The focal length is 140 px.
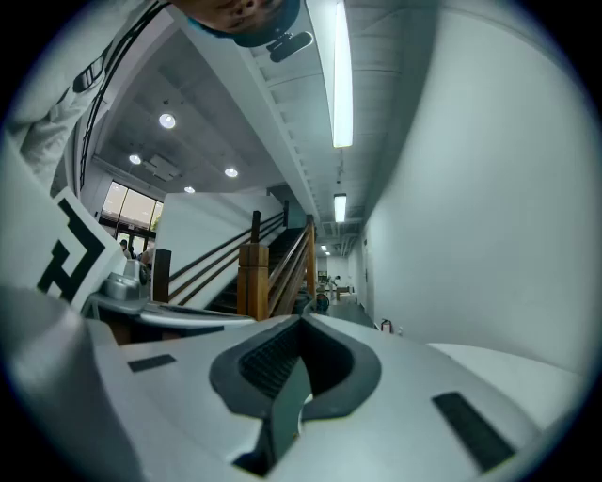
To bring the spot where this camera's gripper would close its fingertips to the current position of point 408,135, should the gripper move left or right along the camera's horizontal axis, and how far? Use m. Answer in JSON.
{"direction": "right", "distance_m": 0.907}

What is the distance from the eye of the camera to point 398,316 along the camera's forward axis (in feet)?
4.480

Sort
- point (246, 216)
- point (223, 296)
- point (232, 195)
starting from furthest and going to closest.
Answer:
point (246, 216) → point (232, 195) → point (223, 296)

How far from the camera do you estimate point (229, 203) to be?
8.640 feet

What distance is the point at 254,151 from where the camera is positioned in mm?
4336

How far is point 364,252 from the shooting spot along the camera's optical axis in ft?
11.546

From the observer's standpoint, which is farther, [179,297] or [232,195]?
[232,195]

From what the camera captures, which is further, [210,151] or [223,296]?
[210,151]

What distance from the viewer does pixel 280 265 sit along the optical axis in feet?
4.632

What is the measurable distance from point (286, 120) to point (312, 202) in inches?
63.09

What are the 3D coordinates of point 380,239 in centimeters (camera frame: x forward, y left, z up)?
(213.1, -125.4, 7.1)

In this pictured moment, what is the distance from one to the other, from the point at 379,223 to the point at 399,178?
97.0 centimetres

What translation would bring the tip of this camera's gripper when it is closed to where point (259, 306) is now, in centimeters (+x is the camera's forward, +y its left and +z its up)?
(74.0, 27.5, -34.8)

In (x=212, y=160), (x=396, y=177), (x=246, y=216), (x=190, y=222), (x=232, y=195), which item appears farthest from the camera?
(x=212, y=160)

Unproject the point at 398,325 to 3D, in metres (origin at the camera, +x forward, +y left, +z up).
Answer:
(1.331, -1.106, -0.944)

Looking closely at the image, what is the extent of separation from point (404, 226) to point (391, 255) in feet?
1.765

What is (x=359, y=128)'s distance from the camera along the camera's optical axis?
1261mm

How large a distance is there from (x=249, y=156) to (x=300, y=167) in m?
3.983

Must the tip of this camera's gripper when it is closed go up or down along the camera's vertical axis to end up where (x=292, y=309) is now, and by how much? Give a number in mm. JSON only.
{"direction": "down", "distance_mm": 863}

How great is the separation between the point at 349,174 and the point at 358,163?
282mm

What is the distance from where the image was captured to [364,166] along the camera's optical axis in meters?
1.861

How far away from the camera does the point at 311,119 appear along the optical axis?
3.915 feet

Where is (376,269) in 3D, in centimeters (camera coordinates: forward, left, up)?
(241.1, -135.1, -47.3)

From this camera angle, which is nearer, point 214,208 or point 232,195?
point 214,208

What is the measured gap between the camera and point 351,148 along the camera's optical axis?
155.8 centimetres

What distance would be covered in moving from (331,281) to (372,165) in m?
4.440

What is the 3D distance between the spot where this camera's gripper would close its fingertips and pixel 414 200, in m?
1.408
